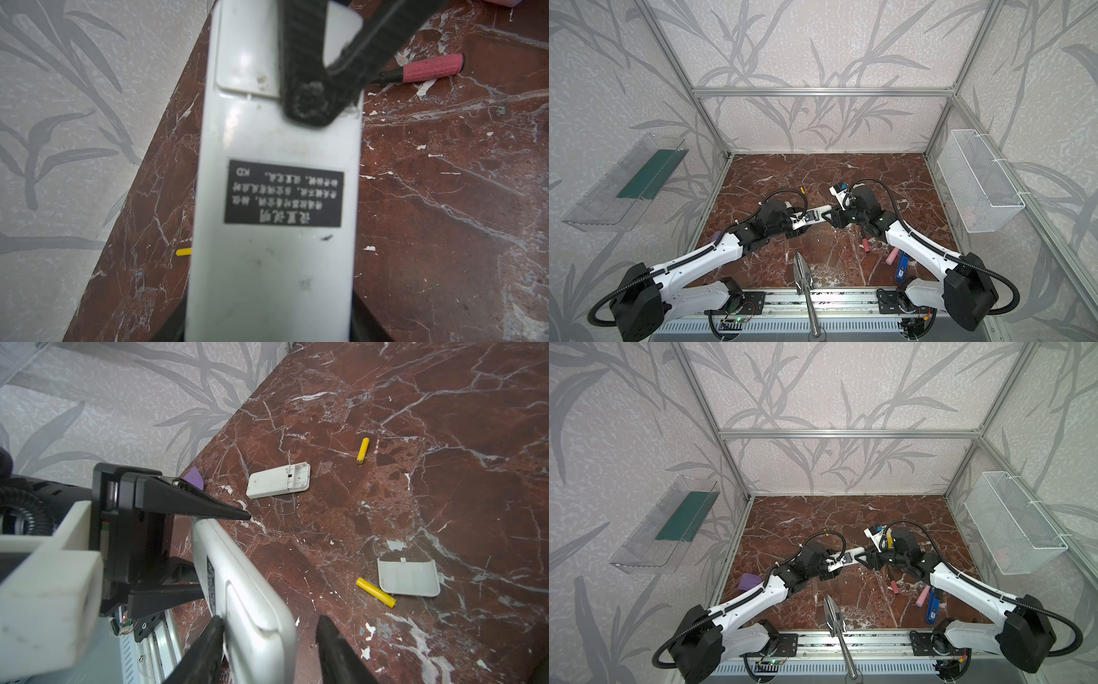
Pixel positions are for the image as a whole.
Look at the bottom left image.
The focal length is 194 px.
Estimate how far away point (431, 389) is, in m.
0.316
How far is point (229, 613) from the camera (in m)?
0.083
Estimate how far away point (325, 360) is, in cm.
49.2
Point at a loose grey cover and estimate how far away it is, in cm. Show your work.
Pixel: (408, 578)
Opposite edges: (407, 595), (409, 561)
Span in the image = √((409 - 407)² + (595 - 561)²) = 34 px
True span ≈ 3.7 cm
Depth = focal length · true span / span in the image = 194 · 3.7 / 34 = 21.1 cm
